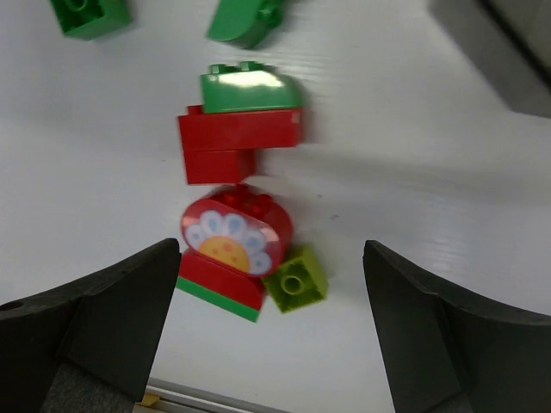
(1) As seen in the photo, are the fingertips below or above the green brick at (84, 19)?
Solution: In the photo, the fingertips are below the green brick at (84, 19).
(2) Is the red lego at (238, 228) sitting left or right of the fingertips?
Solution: I'd say left.
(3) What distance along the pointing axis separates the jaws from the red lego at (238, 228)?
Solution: Around 1.2 inches to go.
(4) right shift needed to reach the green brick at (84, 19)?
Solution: no
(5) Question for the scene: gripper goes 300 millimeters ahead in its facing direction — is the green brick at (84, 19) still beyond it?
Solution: no
